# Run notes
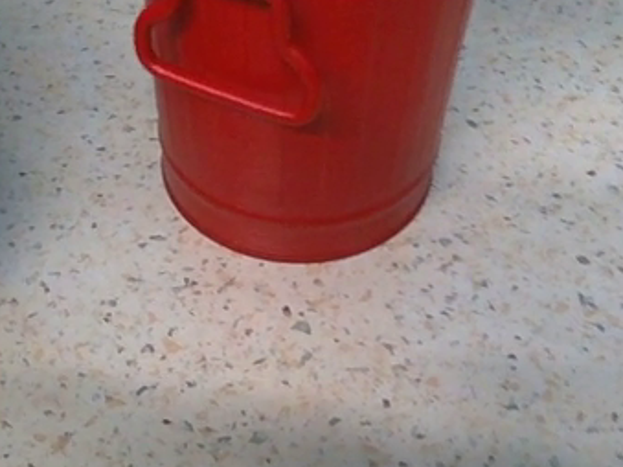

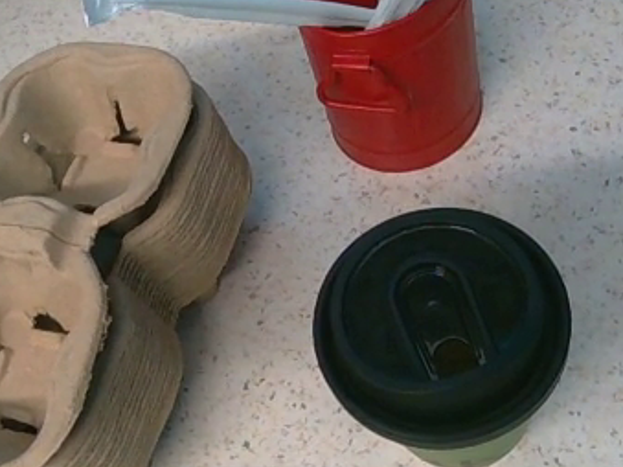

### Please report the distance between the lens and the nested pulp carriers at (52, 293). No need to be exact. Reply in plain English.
Depth: 31 centimetres.

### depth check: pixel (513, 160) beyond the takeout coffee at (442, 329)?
yes

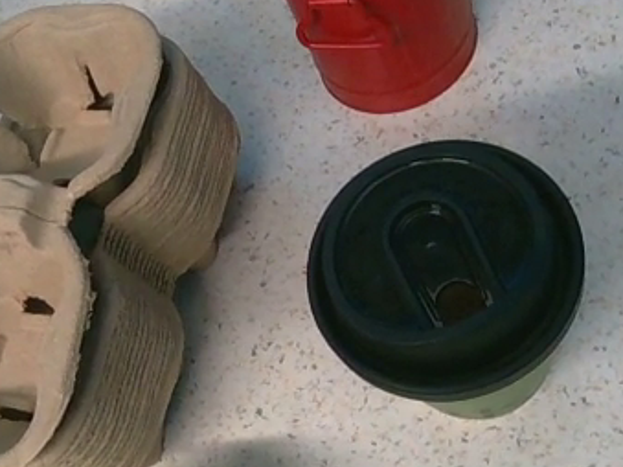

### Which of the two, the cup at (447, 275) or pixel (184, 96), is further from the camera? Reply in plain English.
Pixel (184, 96), I'd say.

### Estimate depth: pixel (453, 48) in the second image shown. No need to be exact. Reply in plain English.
About 36 centimetres from the camera.

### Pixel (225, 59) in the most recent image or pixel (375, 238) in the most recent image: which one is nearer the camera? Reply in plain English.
Pixel (375, 238) in the most recent image is nearer.

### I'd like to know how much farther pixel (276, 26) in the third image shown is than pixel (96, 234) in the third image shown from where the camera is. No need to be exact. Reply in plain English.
Looks like 16 centimetres.

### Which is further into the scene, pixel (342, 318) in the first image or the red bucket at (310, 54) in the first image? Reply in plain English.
Pixel (342, 318) in the first image, I'd say.

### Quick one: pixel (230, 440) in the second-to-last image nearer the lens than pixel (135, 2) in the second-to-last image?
no

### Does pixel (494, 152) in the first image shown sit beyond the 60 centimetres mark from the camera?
no

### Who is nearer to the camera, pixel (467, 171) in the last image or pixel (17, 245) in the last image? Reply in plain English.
Pixel (467, 171) in the last image is the nearer one.

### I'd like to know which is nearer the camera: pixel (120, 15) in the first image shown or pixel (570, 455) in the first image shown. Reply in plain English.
Pixel (570, 455) in the first image shown.

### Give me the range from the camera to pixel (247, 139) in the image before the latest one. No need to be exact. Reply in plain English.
Maybe 47 centimetres.

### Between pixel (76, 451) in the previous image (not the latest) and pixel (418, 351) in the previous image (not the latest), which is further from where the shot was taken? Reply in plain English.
It would be pixel (76, 451) in the previous image (not the latest).

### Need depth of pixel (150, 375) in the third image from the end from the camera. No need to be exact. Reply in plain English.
The camera is 19 centimetres from pixel (150, 375) in the third image from the end.

